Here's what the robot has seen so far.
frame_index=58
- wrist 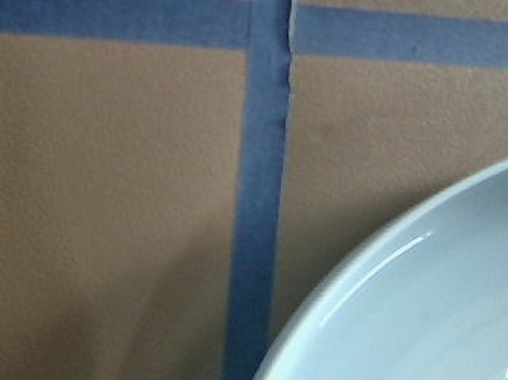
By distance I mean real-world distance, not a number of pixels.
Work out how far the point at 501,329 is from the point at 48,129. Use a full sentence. Between the point at 501,329 and the point at 48,129, the distance is 115 mm.
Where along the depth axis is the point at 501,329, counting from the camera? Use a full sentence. The range from the camera to the point at 501,329 is 174 mm.
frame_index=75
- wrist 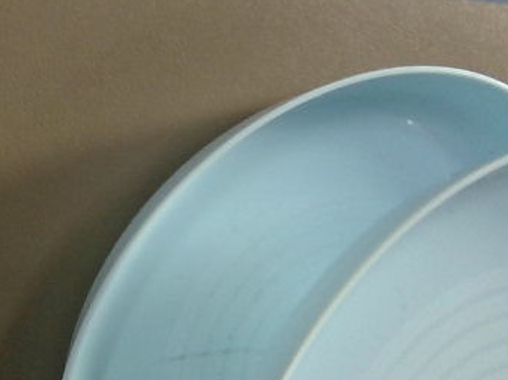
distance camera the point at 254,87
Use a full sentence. The point at 254,87 appears at a camera distance of 186 mm.
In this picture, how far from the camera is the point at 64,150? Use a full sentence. The estimated depth of the point at 64,150 from the camera is 164 mm.
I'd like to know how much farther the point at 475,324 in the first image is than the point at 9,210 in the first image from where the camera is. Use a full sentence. The front-to-back separation from the point at 9,210 in the first image back to the point at 475,324 in the first image is 30 mm.
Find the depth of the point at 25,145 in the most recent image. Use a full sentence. The point at 25,145 in the most recent image has a depth from the camera of 159 mm.
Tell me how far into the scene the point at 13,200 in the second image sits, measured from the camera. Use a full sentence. The picture puts the point at 13,200 in the second image at a depth of 161 mm.
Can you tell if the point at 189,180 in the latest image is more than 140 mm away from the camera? yes
